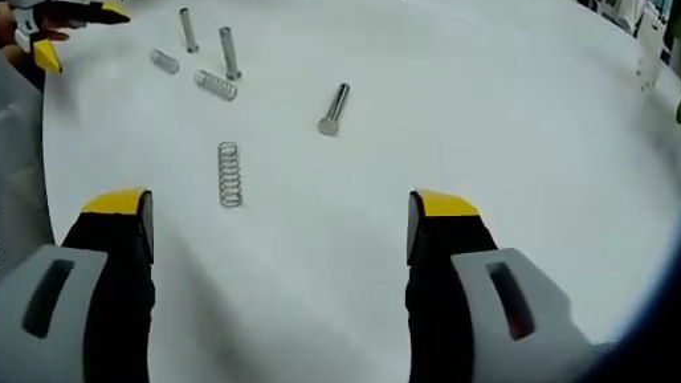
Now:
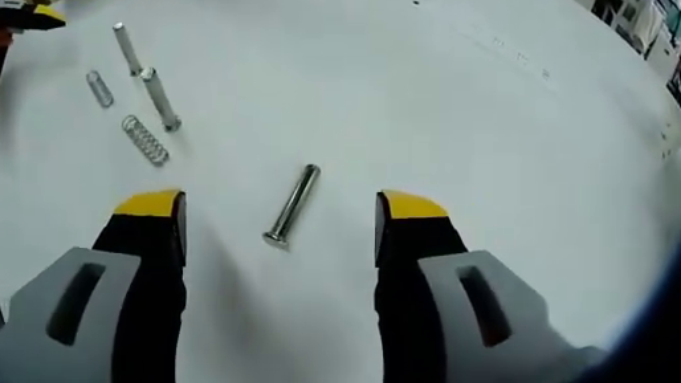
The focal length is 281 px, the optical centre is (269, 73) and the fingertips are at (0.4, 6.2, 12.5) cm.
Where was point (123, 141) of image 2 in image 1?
[195, 91]
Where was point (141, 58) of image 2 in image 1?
[196, 39]
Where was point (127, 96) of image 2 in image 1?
[191, 63]
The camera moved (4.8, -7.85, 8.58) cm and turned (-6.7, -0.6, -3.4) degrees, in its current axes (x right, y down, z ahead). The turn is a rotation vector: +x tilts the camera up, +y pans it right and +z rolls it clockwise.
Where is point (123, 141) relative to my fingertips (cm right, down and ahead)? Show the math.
Same point in image 1: (195, 91)
Lens distortion: too large to triangulate
Depth ≈ 20.9 cm
Right of the camera ≈ -12.3 cm
Down from the camera ≈ 5.7 cm
From the fingertips = (right, down, depth) - fingertips = (-12.3, 5.7, 20.9) - (0.4, 6.2, 12.5) = (-12.7, -0.5, 8.4) cm
Between the fingers? no
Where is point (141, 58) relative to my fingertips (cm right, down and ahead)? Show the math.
Same point in image 1: (196, 39)
Lens distortion: too large to triangulate
Depth ≈ 29.3 cm
Right of the camera ≈ -14.5 cm
Down from the camera ≈ -1.7 cm
From the fingertips = (right, down, depth) - fingertips = (-14.5, -1.7, 29.3) - (0.4, 6.2, 12.5) = (-14.9, -7.9, 16.8) cm
Between the fingers? no
